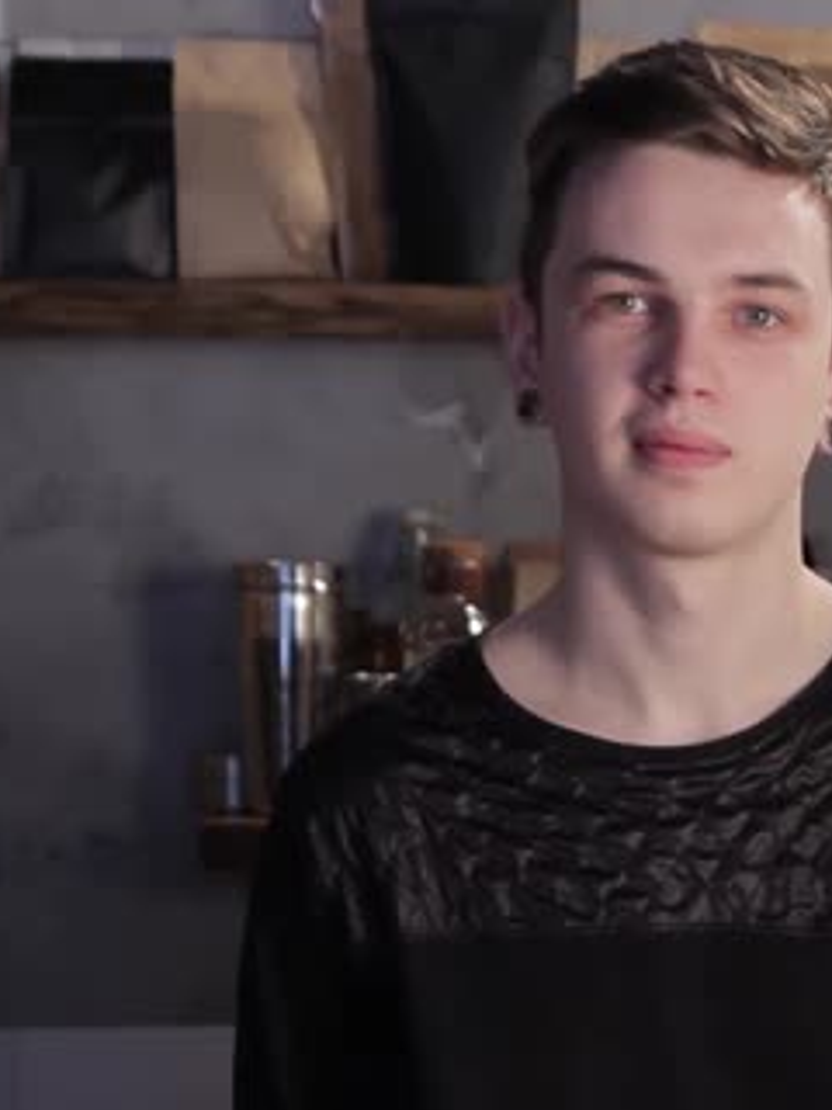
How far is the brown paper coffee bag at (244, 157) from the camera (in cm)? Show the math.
Endpoints: (251, 39), (256, 277)
Real size ≈ 27.2 cm
Size in the image = √((256 − 251)² + (277 − 39)²) = 238 px
Focal length ≈ 2700 px
Depth = focal length × real size ÷ size in the image = 2700 × 27.2 ÷ 238 = 308.6 cm
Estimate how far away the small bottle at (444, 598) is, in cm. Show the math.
Endpoints: (431, 542), (431, 657)
Real size ≈ 12.9 cm
Size in the image = 657 − 542 = 115 px
Depth = focal length × real size ÷ size in the image = 2700 × 12.9 ÷ 115 = 302.9 cm
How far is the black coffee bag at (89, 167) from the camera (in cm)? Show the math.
Endpoints: (89, 57), (89, 277)
Real size ≈ 25.3 cm
Size in the image = 277 − 57 = 220 px
Depth = focal length × real size ÷ size in the image = 2700 × 25.3 ÷ 220 = 310.5 cm
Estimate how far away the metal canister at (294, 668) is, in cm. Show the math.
Endpoints: (260, 559), (264, 809)
Real size ≈ 28.2 cm
Size in the image = √((264 − 260)² + (809 − 559)²) = 250 px
Depth = focal length × real size ÷ size in the image = 2700 × 28.2 ÷ 250 = 304.6 cm
